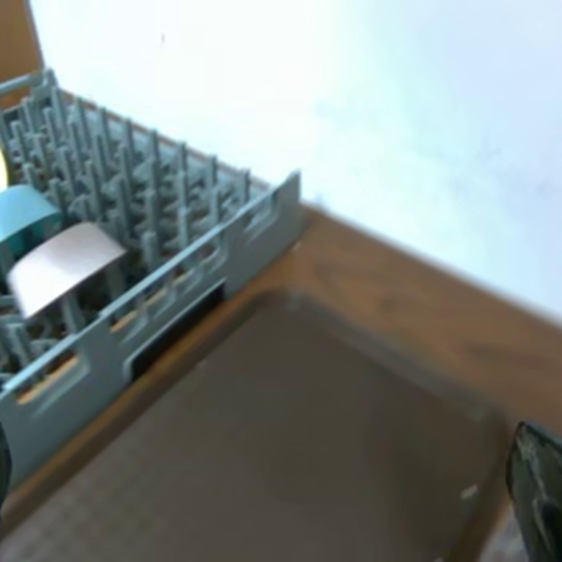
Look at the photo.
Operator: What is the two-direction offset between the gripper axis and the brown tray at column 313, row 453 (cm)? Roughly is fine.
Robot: 5 cm to the right; 26 cm down
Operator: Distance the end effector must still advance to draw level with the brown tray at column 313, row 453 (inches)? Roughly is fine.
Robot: 11 in
